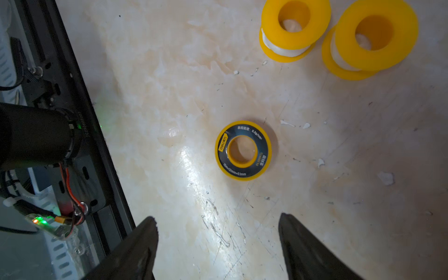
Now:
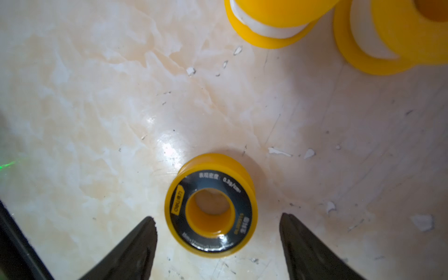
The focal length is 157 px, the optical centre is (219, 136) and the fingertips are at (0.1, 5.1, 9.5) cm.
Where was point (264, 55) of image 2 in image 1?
[280, 65]
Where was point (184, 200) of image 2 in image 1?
[227, 142]
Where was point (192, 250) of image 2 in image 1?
[228, 174]
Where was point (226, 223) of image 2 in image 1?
[251, 160]
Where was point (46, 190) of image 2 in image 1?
[136, 138]
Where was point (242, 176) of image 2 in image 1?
[264, 131]
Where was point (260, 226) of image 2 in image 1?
[272, 171]
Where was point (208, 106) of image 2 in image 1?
[244, 93]
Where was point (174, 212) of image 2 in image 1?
[220, 150]
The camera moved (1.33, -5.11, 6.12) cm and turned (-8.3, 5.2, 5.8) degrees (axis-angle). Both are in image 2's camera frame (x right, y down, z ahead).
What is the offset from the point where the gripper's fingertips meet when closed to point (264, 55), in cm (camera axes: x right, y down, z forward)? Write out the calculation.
In image 1: (280, 65)
Lens distortion: small, but non-square pixels can throw off triangulation
Estimated depth: about 9.3 cm
Right of the camera: about 2.7 cm
Down from the camera: about -4.5 cm
Offset = (right, down, depth) - fingertips = (2.7, -4.5, 9.3) - (0.1, 5.1, 9.5) = (2.6, -9.6, -0.2) cm
Between the fingers? no
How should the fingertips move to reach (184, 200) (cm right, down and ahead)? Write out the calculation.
In image 1: (227, 142)
Lens distortion: small
Without the rotation = (227, 142) rotated by (8.3, -5.2, -5.8) degrees = (212, 119)
Disparity in y = 119 - 200 = -81 px
Pixels from centre = 119 - 136 = -17 px
Depth = (focal length * move down - pixels from centre * move ahead) / disparity = (157 * (-5.11) - (-17) * 6.12) / (-81) = (-802.27 - (-104.04)) / (-81) = -698.23 / (-81) = 8.6 cm
Right of the camera: about -1.9 cm
Down from the camera: about 3.3 cm
Offset = (right, down, depth) - fingertips = (-1.9, 3.3, 8.6) - (0.1, 5.1, 9.5) = (-2.0, -1.8, -0.9) cm
Between the fingers? no
